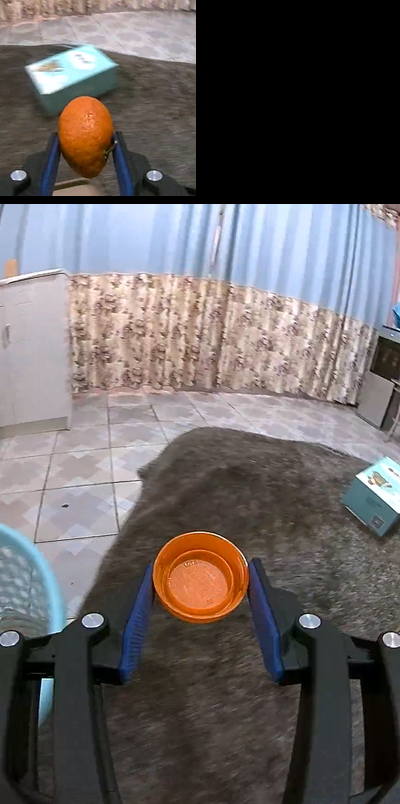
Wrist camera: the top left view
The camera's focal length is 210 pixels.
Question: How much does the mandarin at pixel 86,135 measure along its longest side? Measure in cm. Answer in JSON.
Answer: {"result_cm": 4.9}

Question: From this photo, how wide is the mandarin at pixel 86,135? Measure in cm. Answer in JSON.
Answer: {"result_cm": 3.2}

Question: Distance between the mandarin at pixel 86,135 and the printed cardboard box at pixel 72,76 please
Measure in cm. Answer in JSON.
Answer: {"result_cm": 17.0}

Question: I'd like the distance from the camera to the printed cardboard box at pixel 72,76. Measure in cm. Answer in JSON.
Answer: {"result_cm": 27.0}

